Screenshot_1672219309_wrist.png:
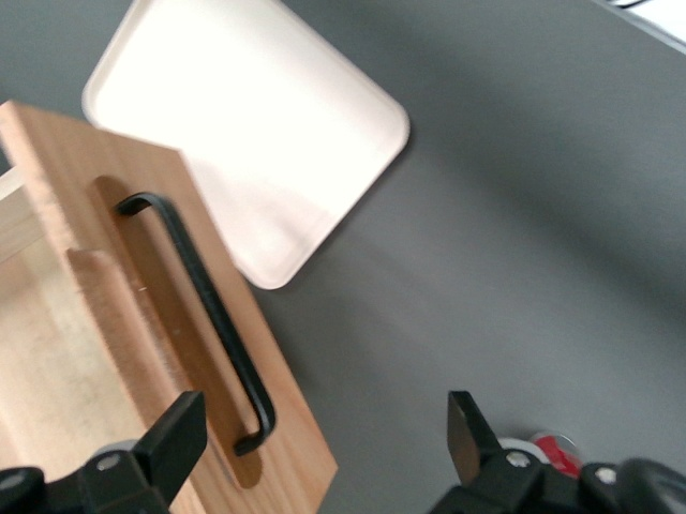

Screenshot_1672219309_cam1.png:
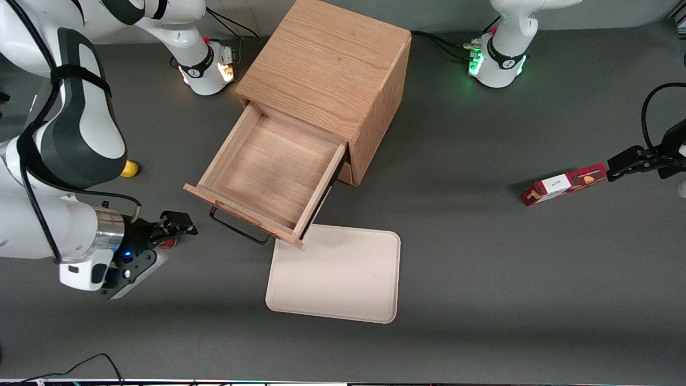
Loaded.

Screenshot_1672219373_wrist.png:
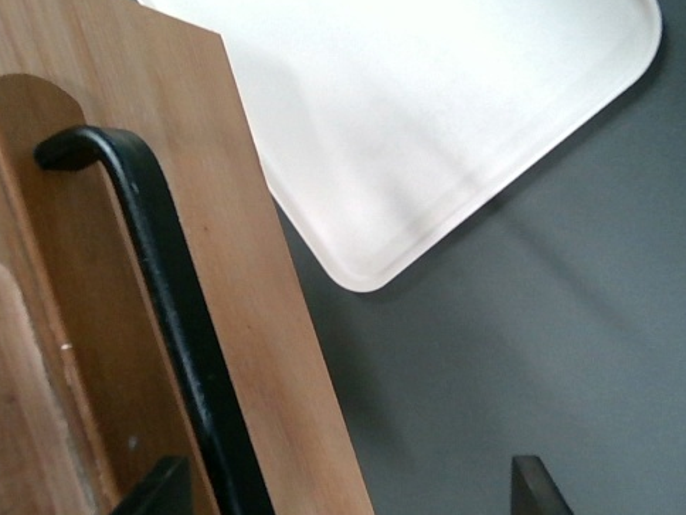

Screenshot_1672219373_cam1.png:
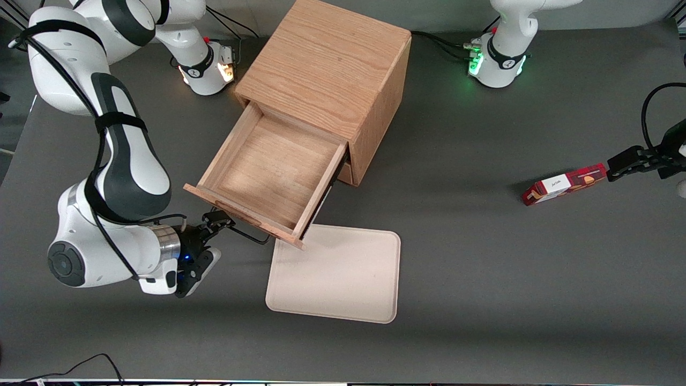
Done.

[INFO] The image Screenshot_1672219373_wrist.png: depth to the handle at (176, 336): 0.15 m.
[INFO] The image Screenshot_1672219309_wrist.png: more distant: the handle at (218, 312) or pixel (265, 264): Pixel (265, 264).
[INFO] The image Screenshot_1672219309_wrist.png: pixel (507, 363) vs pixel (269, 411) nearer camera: Pixel (269, 411).
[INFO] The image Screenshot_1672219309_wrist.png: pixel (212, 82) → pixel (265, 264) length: 0.23 m.
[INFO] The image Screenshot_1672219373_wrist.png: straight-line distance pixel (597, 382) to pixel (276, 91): 0.31 m.
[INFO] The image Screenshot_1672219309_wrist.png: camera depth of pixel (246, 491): 0.24 m.
